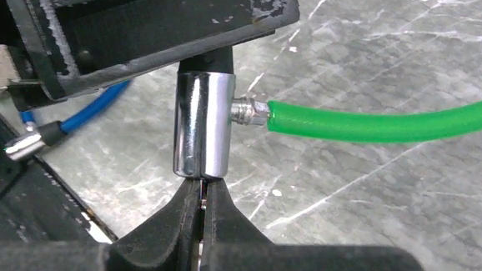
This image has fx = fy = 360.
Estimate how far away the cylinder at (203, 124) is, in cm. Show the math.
True size ≈ 3.8 cm
Endpoints: (200, 177), (206, 72)
Apparent size = sqrt((206 - 200)^2 + (177 - 72)^2) = 105 px
Depth = focal length * true size / apparent size = 360 * 3.8 / 105 = 13.0 cm
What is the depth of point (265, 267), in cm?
3.2
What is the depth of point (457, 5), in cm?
33.4
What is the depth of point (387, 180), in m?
0.314
